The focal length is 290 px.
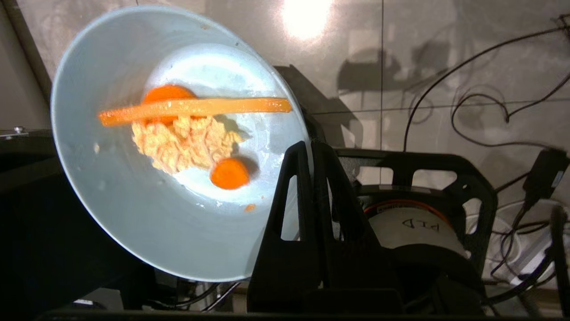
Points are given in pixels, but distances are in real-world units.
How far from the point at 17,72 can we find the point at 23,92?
6.1cm

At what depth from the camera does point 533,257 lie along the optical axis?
81.4 centimetres

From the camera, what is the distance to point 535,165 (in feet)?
2.359

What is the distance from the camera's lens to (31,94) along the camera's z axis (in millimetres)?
934

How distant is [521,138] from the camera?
0.703m

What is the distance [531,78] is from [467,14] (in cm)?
21.2

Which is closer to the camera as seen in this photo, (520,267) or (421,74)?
(421,74)

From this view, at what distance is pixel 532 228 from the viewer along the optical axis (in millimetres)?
795

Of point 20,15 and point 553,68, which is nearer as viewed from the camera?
point 553,68

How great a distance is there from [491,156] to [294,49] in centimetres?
58.3

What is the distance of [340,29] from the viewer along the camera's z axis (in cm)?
68.7

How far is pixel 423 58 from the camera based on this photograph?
677 mm

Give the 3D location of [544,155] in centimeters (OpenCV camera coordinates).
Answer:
(64.9, -1.6, 70.1)

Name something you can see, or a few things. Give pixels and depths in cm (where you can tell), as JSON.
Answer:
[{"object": "dish", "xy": [134, 209]}, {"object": "scraps", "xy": [187, 138]}, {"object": "tiled floor", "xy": [427, 53], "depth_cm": 67.2}]

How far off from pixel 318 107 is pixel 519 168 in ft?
1.793

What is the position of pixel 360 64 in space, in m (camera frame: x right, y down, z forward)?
(0.190, -0.243, 0.710)

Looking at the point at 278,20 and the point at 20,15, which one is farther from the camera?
the point at 20,15

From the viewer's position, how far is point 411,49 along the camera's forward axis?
2.212 ft
